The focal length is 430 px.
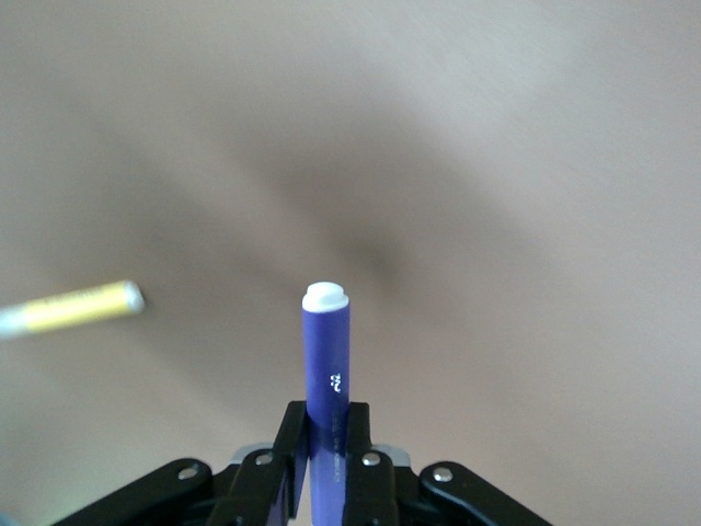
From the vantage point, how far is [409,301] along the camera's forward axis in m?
0.285

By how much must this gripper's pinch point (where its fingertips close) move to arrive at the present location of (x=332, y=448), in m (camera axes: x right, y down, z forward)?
(0.003, 0.001, -0.015)

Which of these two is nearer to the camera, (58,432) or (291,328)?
(291,328)

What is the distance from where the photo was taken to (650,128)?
224mm

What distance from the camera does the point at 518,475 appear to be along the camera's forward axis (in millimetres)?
328

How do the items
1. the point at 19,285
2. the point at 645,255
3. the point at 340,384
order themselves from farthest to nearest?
the point at 19,285 > the point at 645,255 > the point at 340,384

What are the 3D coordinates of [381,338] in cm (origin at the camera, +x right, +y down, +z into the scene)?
(2.0, 4.9, 29.9)

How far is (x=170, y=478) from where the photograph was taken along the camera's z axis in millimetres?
107

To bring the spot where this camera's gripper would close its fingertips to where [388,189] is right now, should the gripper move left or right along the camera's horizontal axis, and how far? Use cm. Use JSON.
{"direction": "right", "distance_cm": 3.1}

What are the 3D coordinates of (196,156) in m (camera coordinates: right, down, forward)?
(-0.100, -0.071, 0.268)

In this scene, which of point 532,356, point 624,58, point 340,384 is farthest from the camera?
point 532,356

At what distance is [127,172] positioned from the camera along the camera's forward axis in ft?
0.917

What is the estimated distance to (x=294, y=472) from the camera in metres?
0.127

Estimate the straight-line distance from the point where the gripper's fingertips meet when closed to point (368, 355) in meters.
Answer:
0.143

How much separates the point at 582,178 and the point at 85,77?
303 mm

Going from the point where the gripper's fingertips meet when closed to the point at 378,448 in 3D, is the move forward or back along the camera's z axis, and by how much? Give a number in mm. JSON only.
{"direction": "back", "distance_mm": 36}

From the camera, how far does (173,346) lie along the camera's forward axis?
1.082ft

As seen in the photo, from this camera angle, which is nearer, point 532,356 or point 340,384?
point 340,384

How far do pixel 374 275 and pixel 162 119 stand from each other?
6.51 inches

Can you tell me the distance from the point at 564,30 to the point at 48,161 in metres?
0.325

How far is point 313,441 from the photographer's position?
151 millimetres

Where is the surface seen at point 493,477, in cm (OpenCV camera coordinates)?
(11.0, 16.5, 33.2)

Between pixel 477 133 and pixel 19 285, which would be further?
pixel 19 285

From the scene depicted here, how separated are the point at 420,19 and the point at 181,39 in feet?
0.447

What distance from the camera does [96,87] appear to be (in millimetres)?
261

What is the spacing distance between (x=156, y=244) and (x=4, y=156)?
11.7 centimetres

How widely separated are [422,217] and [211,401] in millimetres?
227
